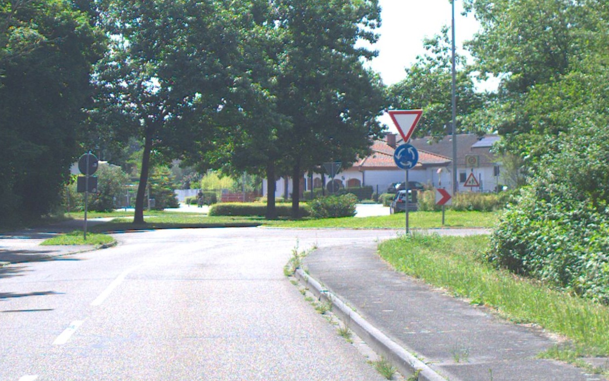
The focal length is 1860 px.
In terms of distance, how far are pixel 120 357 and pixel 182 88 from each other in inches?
2090

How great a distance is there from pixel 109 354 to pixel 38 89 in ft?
162

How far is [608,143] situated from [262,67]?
35283 mm

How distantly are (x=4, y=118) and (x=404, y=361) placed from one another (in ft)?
141

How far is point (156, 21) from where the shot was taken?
249 feet

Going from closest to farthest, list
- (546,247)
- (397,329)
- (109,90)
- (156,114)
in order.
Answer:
(397,329), (546,247), (109,90), (156,114)

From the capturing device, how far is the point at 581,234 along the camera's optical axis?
32634 mm

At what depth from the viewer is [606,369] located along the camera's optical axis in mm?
14021

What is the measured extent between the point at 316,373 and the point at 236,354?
174cm

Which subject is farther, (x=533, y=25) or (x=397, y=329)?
(x=533, y=25)

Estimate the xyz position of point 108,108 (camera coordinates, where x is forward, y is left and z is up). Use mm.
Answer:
(69056, 7264, 3029)

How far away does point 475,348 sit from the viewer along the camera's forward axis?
15.6 metres

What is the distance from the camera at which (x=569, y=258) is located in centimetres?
3426

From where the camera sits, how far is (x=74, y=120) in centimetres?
6692

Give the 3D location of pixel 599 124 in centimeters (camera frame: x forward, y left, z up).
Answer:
(3431, -538, 120)

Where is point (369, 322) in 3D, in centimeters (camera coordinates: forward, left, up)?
(1996, -69, -140)

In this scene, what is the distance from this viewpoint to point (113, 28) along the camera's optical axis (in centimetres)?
6711

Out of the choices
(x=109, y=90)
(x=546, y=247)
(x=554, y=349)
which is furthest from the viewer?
(x=109, y=90)

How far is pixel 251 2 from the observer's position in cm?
7263

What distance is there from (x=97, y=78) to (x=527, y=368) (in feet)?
177

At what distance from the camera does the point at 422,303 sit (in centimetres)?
2183

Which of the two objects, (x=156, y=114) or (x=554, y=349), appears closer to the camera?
(x=554, y=349)

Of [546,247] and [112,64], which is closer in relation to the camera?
[546,247]
